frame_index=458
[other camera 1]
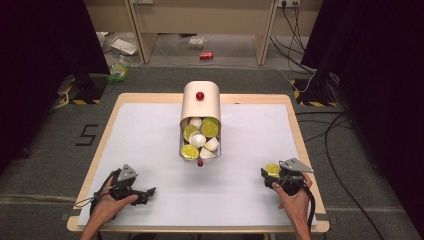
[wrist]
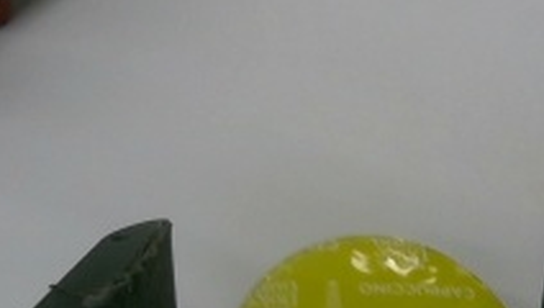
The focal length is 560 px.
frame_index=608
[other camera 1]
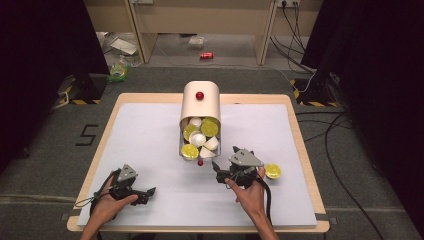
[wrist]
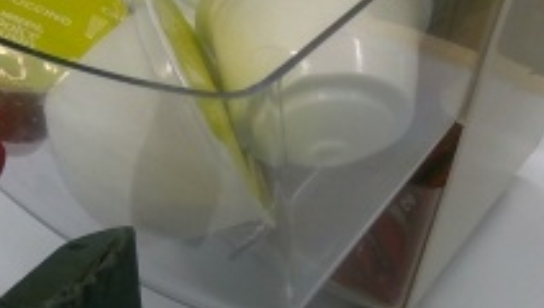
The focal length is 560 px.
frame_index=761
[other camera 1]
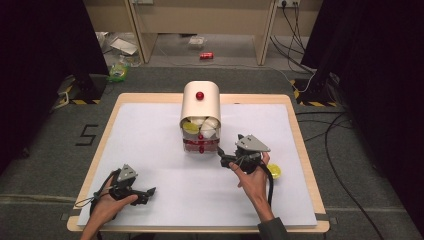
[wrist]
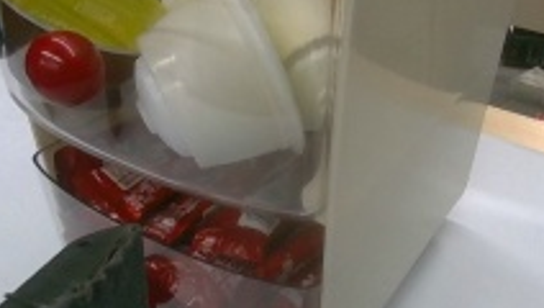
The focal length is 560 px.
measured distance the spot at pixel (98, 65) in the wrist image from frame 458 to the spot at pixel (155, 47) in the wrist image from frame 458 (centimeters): 2
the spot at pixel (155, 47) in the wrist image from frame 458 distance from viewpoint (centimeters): 22
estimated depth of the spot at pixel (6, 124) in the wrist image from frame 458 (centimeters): 20
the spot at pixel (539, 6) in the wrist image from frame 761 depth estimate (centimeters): 151
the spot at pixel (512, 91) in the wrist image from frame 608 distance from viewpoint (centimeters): 17
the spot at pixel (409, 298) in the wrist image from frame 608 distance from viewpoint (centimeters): 19
